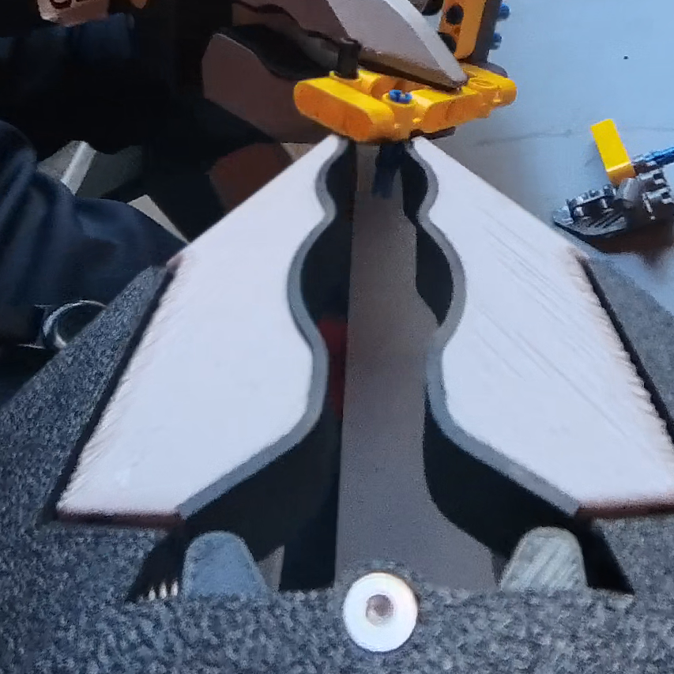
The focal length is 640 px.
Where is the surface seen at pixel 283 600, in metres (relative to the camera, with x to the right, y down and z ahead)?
(-0.004, 0.021, 0.059)

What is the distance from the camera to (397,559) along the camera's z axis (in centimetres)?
19.4

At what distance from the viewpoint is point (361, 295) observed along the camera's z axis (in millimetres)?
252

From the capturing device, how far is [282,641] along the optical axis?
56 mm

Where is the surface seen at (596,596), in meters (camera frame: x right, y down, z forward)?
(0.022, 0.020, 0.057)

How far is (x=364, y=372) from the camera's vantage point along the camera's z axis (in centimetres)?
23.3

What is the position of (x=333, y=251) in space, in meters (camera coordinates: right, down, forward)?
(0.000, -0.015, 0.101)

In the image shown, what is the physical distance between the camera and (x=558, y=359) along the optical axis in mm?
80

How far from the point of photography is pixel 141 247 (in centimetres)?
32.7

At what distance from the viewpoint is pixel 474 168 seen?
25.1 cm

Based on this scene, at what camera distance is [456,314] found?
89 mm

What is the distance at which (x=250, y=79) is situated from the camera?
0.606 ft
